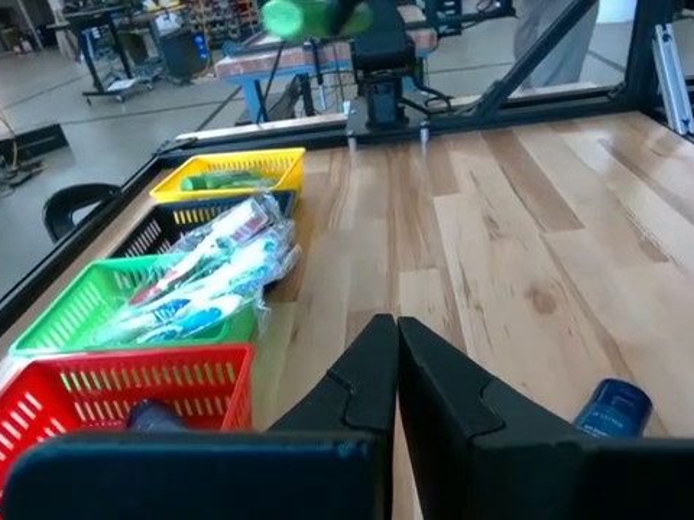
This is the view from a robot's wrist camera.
How far does the camera sit from the surface at (29, 241)? Report lengths in centimeters.
280.7
How far does the camera sit from the surface at (49, 421)? Report lengths in centimeters.
29.9
How far does the camera sit from the surface at (370, 257)? Report lengths in centimeters.
45.3
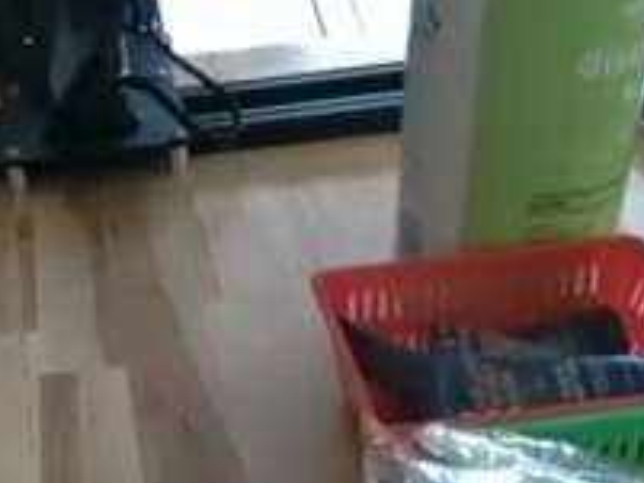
How far does the camera sit from the surface at (68, 171)? Report lengths in centimeters.
68.0
How far does the camera sit from the surface at (575, 225)? Report lengths in centimeters.
50.6
How far does the camera sit from the surface at (530, 251)? Report lengths in centimeters.
49.7
